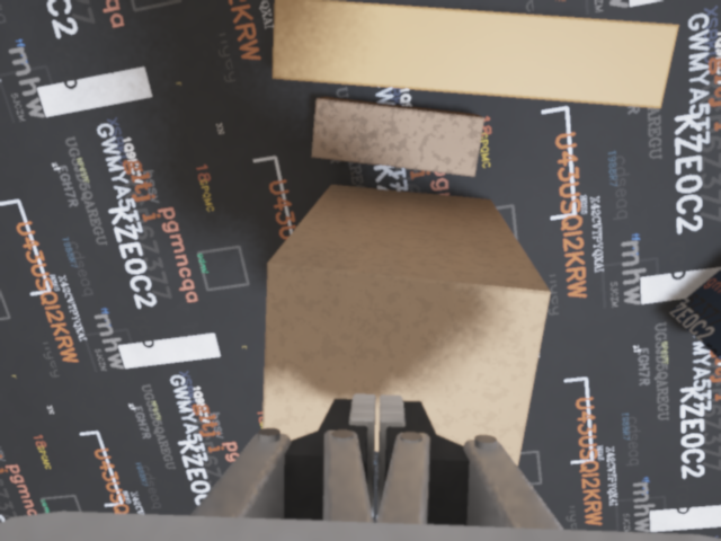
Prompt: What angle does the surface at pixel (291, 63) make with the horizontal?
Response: 0°

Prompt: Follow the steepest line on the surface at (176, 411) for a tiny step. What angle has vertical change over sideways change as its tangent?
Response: 0°

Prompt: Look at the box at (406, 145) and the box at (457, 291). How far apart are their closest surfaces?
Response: 1.6 cm

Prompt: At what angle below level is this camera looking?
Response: 72°

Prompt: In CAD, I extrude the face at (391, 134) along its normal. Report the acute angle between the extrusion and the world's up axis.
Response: 0°

